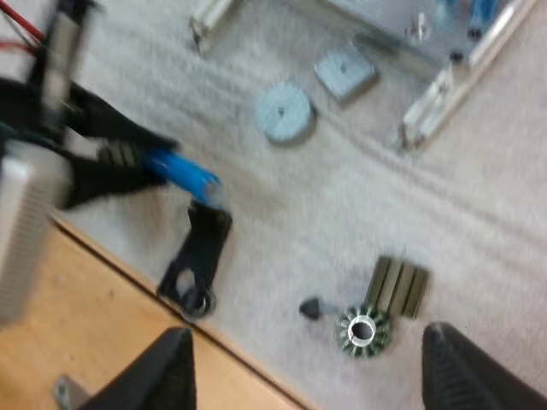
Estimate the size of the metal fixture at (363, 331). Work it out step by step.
Physical size ≈ 4.0 cm
Opposite edges: (335, 331), (390, 331)
Size in pixels = 390 - 335 = 55 px
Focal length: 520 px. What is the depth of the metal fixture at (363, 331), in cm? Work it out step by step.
Depth = focal length · physical size / size in pixels = 520 · 4.0 / 55 = 37.8 cm
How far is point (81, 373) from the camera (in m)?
0.472
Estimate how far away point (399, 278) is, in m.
0.390
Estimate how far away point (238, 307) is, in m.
0.448
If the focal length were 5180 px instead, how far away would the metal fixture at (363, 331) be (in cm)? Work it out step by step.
Depth = focal length · physical size / size in pixels = 5180 · 4.0 / 55 = 376.7 cm
